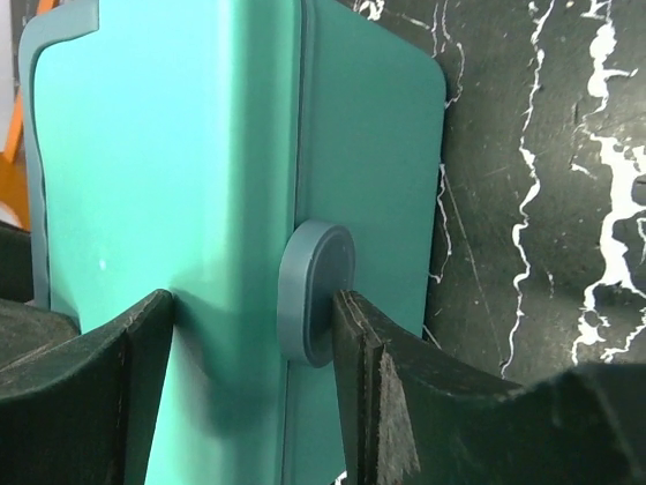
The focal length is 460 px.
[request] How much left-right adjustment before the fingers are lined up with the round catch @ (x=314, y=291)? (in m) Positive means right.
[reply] +0.019
